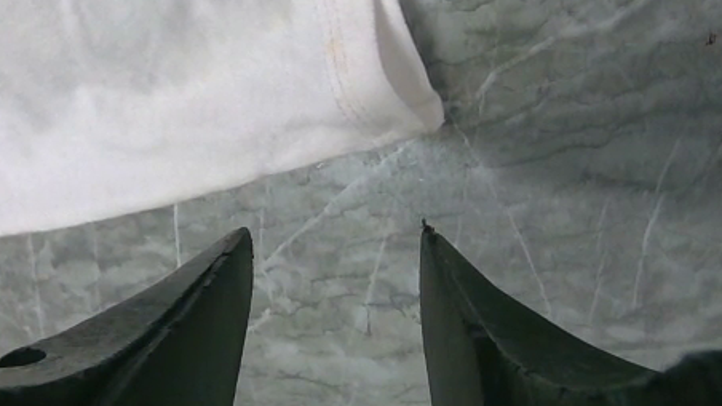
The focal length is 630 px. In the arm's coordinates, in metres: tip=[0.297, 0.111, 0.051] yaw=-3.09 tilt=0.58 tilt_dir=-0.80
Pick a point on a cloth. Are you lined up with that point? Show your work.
Cloth: pixel (114, 2)
Spot straight below the gripper: (395, 175)
Gap right in the image ≈ -0.079 m
Gap up in the image ≈ 0.047 m
Image right, in the arm's axes = (cos(yaw), sin(yaw)) = (cos(-3.09), sin(-3.09)) = (-0.999, -0.052)
Image up, in the arm's axes = (-sin(yaw), cos(yaw)) = (0.052, -0.999)
Move = gap right · image right + gap up · image up = -0.079 · (-0.999, -0.052) + 0.047 · (0.052, -0.999) = (0.081, -0.043) m
New position = tip + move = (0.297, 0.111) + (0.081, -0.043) = (0.378, 0.068) m
Length of the move = √(0.081² + (-0.043)²) = 0.092 m
Lined up (within 0.02 m)? 0.092 ≥ 0.02, so no
